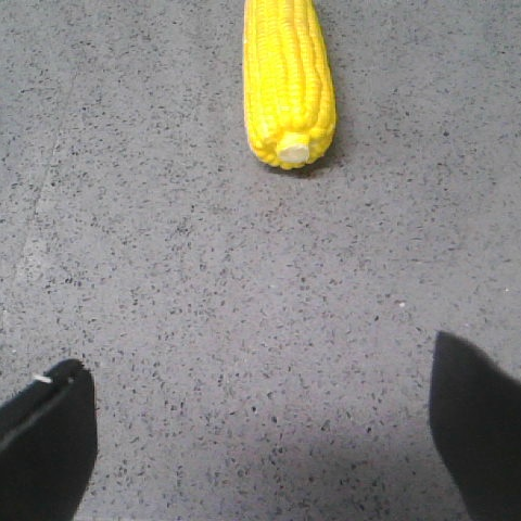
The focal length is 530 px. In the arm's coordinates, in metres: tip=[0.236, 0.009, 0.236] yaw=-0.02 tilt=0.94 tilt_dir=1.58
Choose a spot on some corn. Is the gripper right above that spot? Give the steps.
Corn: pixel (289, 89)
Spot straight below the gripper: (285, 494)
Gap right in the image: about 0.011 m
Gap up in the image: about 0.190 m
Image right, in the arm's axes = (cos(yaw), sin(yaw)) = (cos(-0.02), sin(-0.02)) = (1.000, -0.020)
Image up, in the arm's axes = (-sin(yaw), cos(yaw)) = (0.020, 1.000)
Move = gap right * image right + gap up * image up = 0.011 * (1.000, -0.020) + 0.190 * (0.020, 1.000) = (0.015, 0.190) m
New position = tip + move = (0.236, 0.009) + (0.015, 0.190) = (0.251, 0.199) m
Length of the move = sqrt(0.015^2 + 0.190^2) = 0.191 m
Lined up (within 0.02 m)? 0.191 >= 0.02, so no
